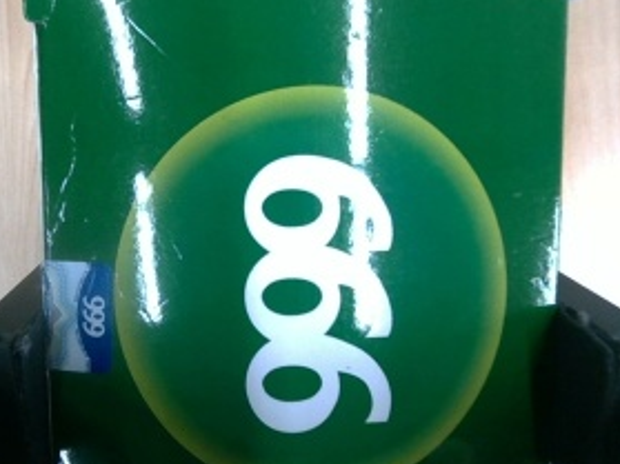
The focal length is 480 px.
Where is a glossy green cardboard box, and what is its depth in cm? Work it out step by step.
Location: (303, 132)
Endpoints: (47, 247), (556, 247)
Size in the image = 556 - 47 = 509 px
Physical size ≈ 7.7 cm
Distance = focal length × physical size / size in the image = 480 × 7.7 / 509 = 7.3 cm
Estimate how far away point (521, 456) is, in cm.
7.8
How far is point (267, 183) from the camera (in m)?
0.070
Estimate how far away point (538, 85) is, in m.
0.071
